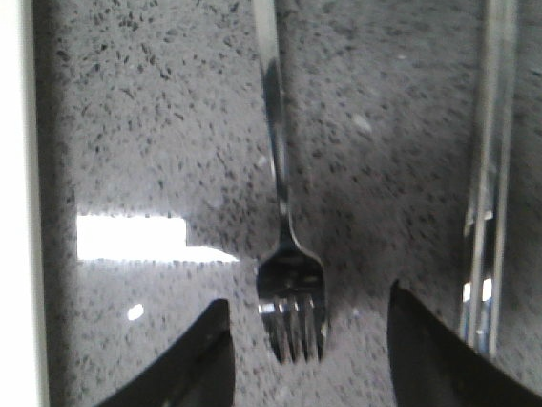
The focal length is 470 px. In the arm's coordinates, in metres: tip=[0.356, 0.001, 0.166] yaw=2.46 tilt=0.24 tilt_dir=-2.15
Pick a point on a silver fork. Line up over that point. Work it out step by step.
Silver fork: at (286, 269)
Spot straight below the gripper: (316, 273)
Error right in the picture ≈ -0.010 m
Error up in the picture ≈ 0.002 m
Picture right, in the arm's axes = (cos(yaw), sin(yaw)) = (cos(2.46), sin(2.46)) = (-0.777, 0.630)
Picture up, in the arm's axes = (-sin(yaw), cos(yaw)) = (-0.630, -0.777)
Move = error right × picture right + error up × picture up = -0.010 × (-0.777, 0.630) + 0.002 × (-0.630, -0.777) = (0.007, -0.008) m
Goal = tip + move = (0.356, 0.001) + (0.007, -0.008) = (0.363, -0.007) m
Length of the move = √(0.007² + (-0.008)²) = 0.011 m
Lined up to begin with (within 0.02 m)? 0.011 < 0.02, so yes
